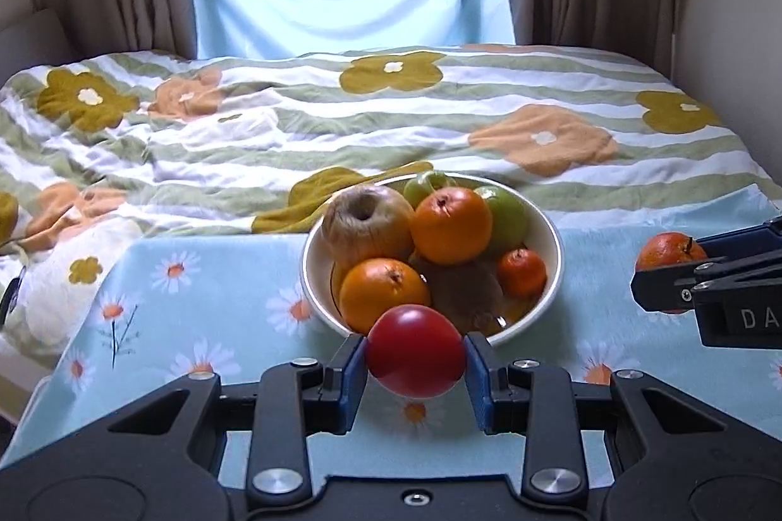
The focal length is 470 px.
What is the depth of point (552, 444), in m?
0.072
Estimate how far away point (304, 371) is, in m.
0.105
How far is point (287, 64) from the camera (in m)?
1.209
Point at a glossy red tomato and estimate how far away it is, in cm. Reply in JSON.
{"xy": [415, 352], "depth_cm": 13.6}
